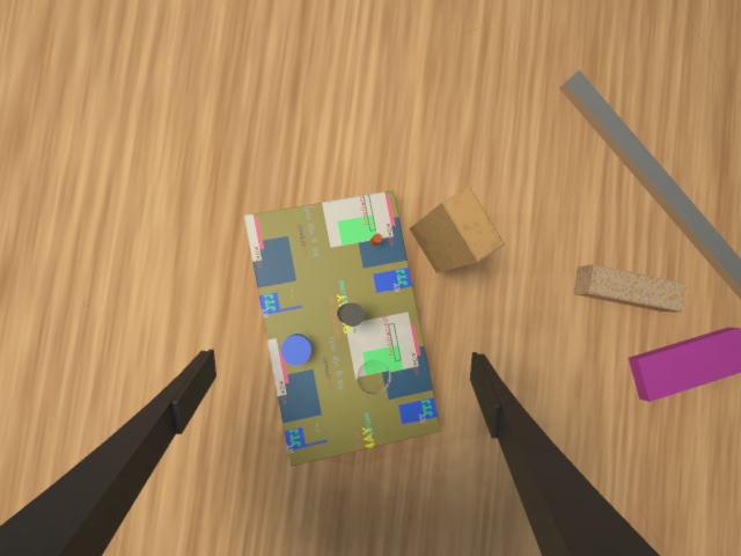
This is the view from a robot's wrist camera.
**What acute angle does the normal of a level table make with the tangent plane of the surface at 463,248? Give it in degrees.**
1

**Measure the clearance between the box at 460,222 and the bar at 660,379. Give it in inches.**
4

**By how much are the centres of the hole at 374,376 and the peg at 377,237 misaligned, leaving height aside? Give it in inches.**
3

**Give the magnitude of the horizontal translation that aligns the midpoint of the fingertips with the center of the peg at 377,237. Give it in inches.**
2

